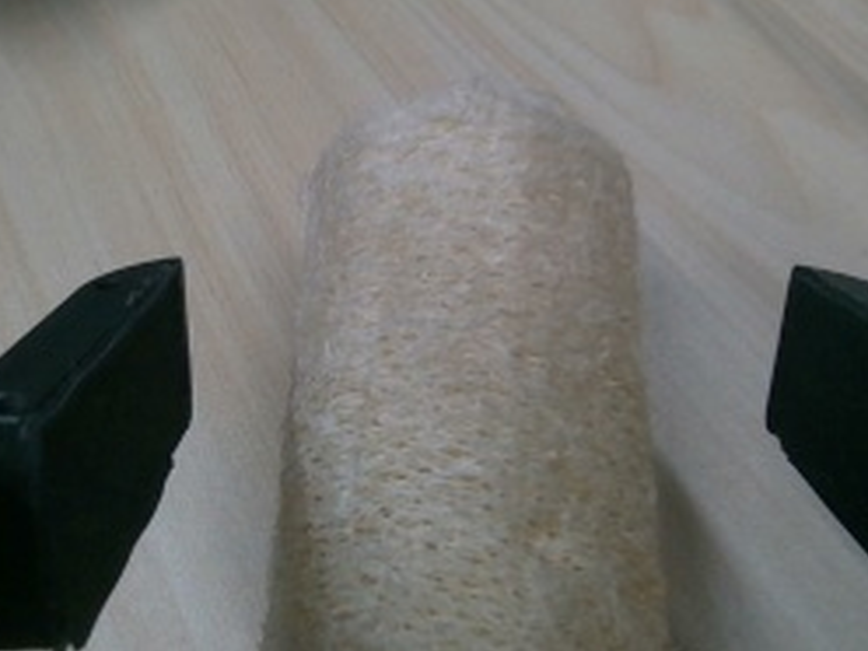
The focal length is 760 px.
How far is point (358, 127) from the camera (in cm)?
10.7
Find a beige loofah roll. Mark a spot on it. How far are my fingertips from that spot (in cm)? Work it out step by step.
Where the fingertips would meet: pixel (465, 289), depth ≈ 11.2 cm
Beige loofah roll: pixel (470, 533), depth ≈ 7.7 cm
Forward = object depth − fingertip depth = 7.7 − 11.2 = -3.5 cm
Right of the fingertips ≈ -0.2 cm
Down from the fingertips ≈ 2.3 cm
Distance = √(forward² + right² + down²) = √((-3.5)² + (-0.2)² + 2.3²) = 4.2 cm
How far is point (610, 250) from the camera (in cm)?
10.0
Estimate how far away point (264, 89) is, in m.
0.171
